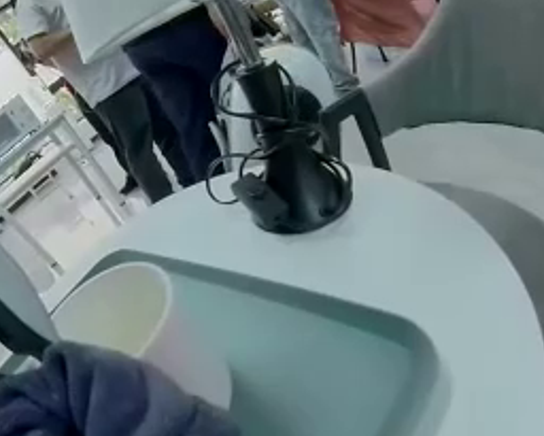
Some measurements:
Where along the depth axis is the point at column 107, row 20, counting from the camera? 0.164 meters
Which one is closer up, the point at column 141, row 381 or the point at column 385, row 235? the point at column 141, row 381
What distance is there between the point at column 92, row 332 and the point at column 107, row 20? 0.178 meters
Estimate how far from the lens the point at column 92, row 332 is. 0.143 meters
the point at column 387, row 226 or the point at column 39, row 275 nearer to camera the point at column 387, row 226
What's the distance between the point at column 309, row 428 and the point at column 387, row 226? 0.169 meters
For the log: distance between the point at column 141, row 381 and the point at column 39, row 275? 2.495 meters
